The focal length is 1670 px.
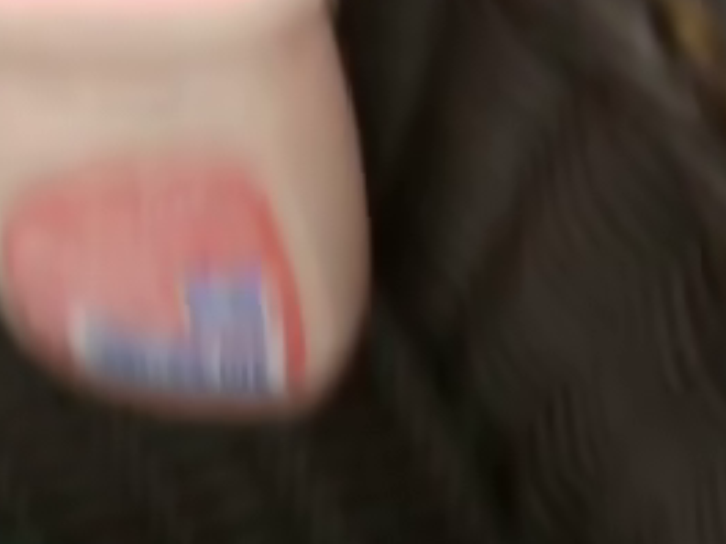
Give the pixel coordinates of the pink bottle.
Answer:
(138, 103)

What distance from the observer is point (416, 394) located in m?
0.277

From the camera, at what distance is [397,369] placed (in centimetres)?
27.8

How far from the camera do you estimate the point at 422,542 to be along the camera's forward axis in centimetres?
27.2

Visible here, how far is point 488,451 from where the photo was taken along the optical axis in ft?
0.901
